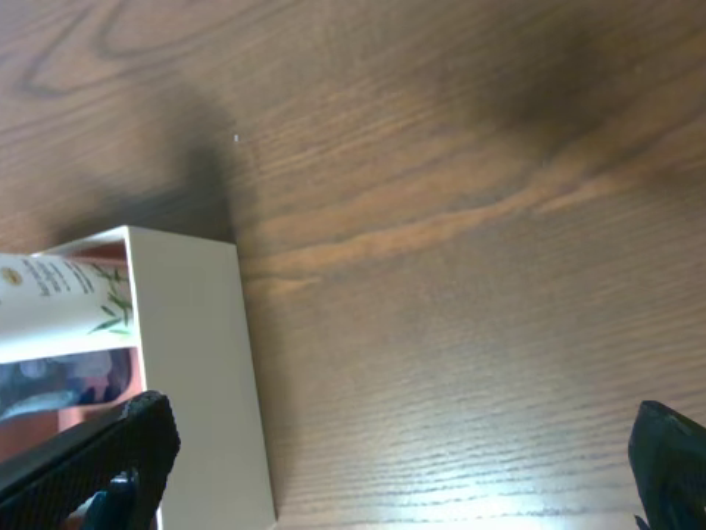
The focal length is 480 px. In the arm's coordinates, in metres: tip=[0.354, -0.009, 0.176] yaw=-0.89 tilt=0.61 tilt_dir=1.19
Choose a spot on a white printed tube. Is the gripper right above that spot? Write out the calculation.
White printed tube: pixel (22, 308)
Where the gripper would land: (503, 356)
Offset right in the picture ≈ -0.200 m
Offset up in the picture ≈ 0.024 m
Picture right, in the arm's axes = (cos(yaw), sin(yaw)) = (cos(-0.89), sin(-0.89)) = (0.629, -0.777)
Picture up, in the arm's axes = (-sin(yaw), cos(yaw)) = (0.777, 0.629)
Move = offset right · picture right + offset up · picture up = -0.200 · (0.629, -0.777) + 0.024 · (0.777, 0.629) = (-0.107, 0.170) m
Goal = tip + move = (0.354, -0.009) + (-0.107, 0.170) = (0.247, 0.161) m
Distance to move = √((-0.107)² + 0.170²) = 0.201 m
Lined up (within 0.02 m)? 0.201 ≥ 0.02, so no
